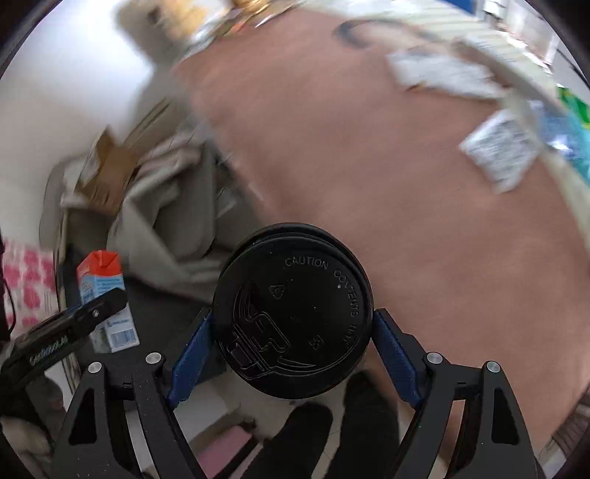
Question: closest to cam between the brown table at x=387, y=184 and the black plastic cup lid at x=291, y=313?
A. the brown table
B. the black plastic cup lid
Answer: B

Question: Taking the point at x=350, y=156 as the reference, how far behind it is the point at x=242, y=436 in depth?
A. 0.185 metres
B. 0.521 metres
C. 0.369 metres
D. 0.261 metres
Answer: B

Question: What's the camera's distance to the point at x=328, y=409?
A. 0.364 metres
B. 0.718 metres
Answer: B

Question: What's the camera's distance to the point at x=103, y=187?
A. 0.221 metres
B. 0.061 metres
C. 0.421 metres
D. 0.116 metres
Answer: C

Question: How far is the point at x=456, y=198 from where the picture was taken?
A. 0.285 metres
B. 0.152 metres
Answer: B

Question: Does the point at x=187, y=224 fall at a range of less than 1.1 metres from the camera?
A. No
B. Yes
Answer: B

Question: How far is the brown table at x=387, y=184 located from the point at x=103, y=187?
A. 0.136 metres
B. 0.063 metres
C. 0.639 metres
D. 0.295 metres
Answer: C

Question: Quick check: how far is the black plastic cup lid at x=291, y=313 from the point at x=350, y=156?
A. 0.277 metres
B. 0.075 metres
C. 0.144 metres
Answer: C

